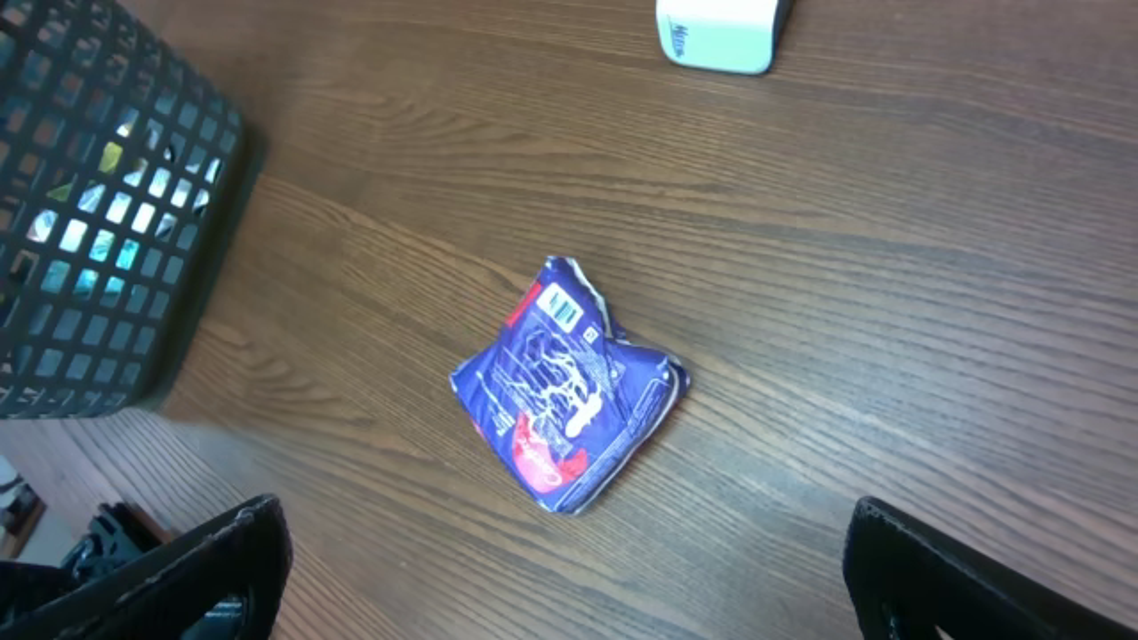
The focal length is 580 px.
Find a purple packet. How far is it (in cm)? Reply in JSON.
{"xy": [566, 392], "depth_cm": 36.6}
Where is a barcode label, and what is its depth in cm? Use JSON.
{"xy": [559, 304], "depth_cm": 38.7}
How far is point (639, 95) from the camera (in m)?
0.481
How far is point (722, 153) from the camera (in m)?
0.438
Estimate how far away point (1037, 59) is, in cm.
37.4
